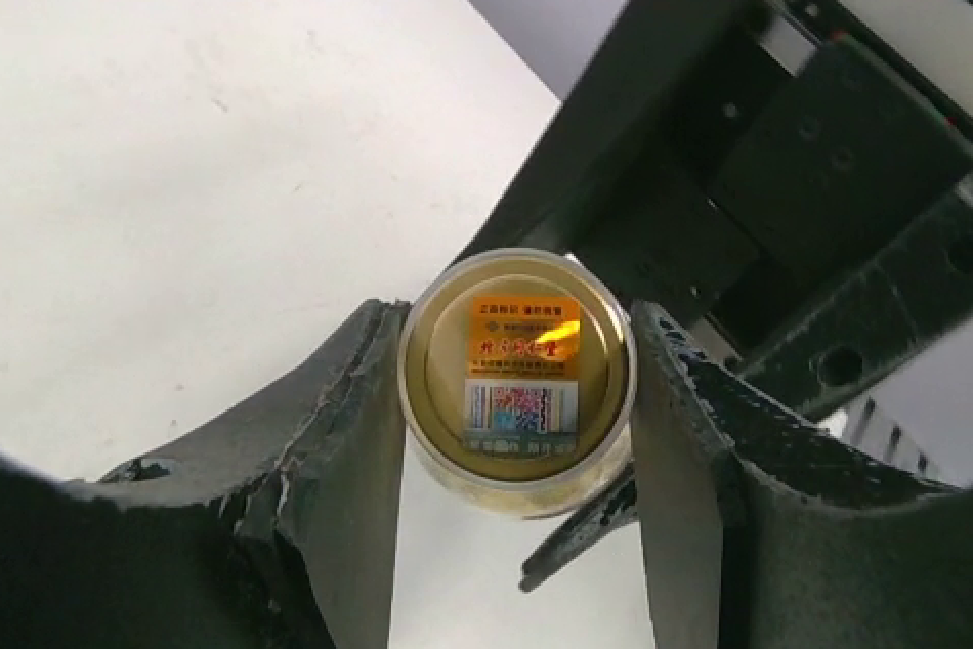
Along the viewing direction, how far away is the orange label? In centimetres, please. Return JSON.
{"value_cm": 13.2}
